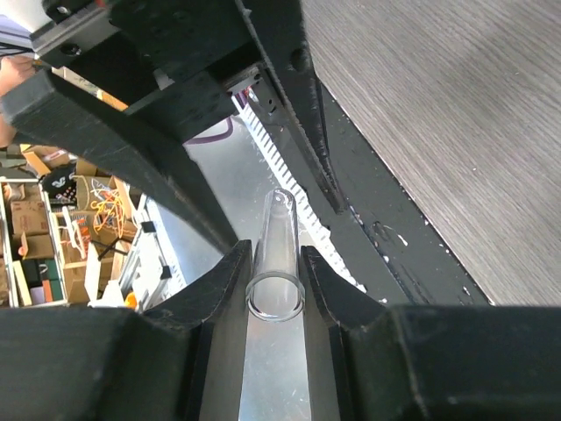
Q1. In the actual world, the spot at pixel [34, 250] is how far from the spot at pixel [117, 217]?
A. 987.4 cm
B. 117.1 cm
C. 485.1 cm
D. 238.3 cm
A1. B

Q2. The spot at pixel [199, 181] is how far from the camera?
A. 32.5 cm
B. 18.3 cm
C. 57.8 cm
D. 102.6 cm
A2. B

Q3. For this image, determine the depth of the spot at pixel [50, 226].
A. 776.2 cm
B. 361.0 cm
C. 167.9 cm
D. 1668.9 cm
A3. B

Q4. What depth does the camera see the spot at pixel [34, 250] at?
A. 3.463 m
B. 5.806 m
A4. A

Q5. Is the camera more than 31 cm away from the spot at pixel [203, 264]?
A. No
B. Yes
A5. B

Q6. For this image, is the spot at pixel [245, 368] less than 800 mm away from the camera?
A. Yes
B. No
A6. A

